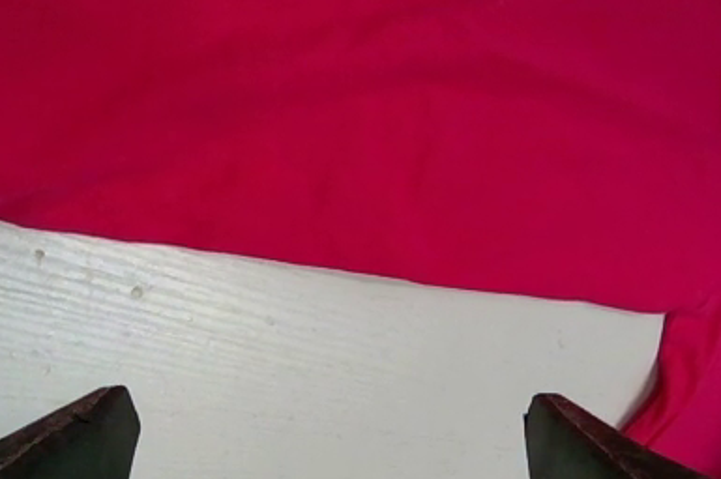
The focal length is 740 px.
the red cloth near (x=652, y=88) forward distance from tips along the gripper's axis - 0.226 metres.
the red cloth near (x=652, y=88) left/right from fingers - 0.146 metres right.
